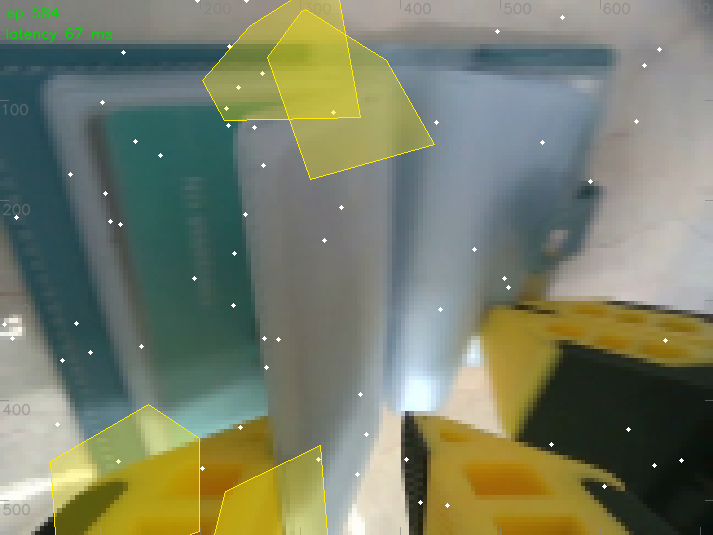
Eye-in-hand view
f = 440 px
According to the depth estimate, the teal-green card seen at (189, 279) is 87 mm from the camera.
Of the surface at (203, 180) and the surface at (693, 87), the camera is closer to the surface at (203, 180).
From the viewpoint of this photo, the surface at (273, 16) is 83 mm away.
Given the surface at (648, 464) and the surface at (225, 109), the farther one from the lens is the surface at (648, 464).
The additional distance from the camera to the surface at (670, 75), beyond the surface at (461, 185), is 58 mm.
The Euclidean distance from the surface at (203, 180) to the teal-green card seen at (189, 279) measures 21 mm.
